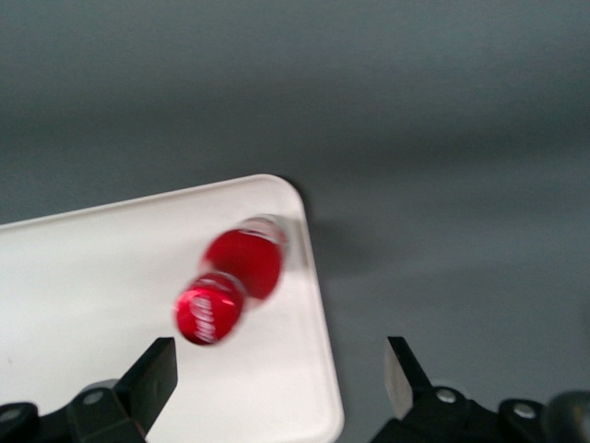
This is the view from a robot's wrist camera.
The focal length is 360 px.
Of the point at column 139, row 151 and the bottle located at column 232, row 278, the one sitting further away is the point at column 139, row 151.
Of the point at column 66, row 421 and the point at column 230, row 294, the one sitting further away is the point at column 230, row 294.
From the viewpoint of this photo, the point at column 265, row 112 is 31.6 centimeters away.
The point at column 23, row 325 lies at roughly 33.4 centimeters from the camera.
